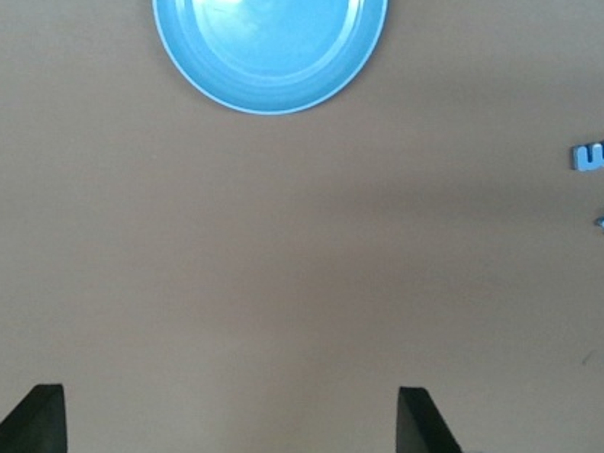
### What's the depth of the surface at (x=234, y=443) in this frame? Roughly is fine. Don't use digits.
Sixty-five centimetres.

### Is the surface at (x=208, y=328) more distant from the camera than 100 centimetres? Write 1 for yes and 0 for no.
0

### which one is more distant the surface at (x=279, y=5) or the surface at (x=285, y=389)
The surface at (x=285, y=389).

